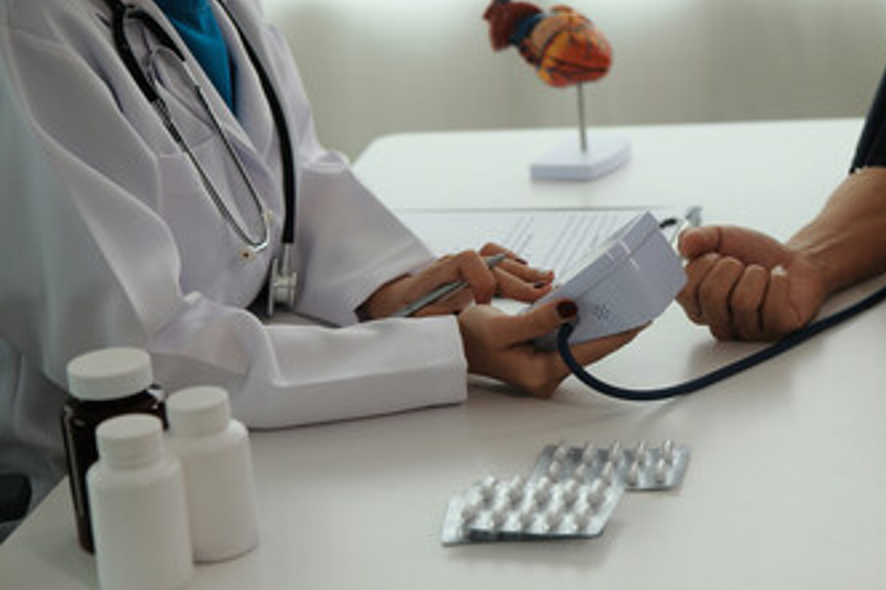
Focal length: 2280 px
Depth to the stethoscope chest piece, please. Use m. Round it.
1.5 meters
What distance separates the bottle cap at (x=110, y=375) from the camera? Use m. Round it.
1.2 meters
which one is more distant the white paper document or the blister pack of pills at (x=529, y=511)
the white paper document
Guess how far the white pill bottle at (x=214, y=473) is from the lens. Use m. Round it.
1.2 meters
